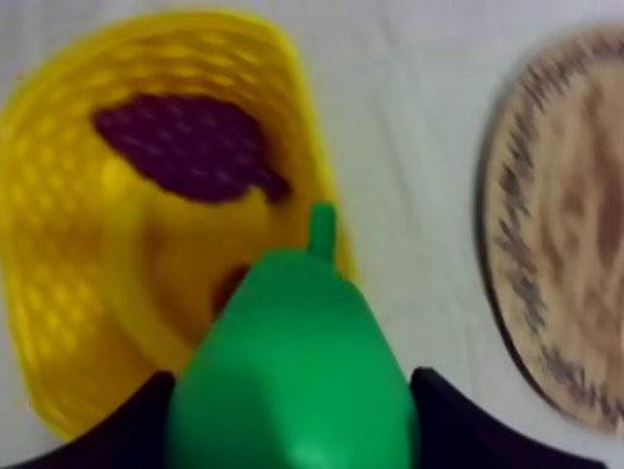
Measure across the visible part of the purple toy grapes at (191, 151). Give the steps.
True size ~ 7.0 cm
Opposite edges: (191, 96), (191, 200)
Size in pixels = 200 - 96 = 104 px
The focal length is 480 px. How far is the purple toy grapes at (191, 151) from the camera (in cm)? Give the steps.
Distance = focal length * true size / size in pixels = 480 * 7.0 / 104 = 32.3 cm
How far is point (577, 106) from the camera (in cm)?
30.5
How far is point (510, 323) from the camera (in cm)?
30.6
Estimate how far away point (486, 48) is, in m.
0.319
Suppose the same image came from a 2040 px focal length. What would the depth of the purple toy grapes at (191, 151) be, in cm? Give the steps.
Distance = focal length * true size / size in pixels = 2040 * 7.0 / 104 = 137.3 cm
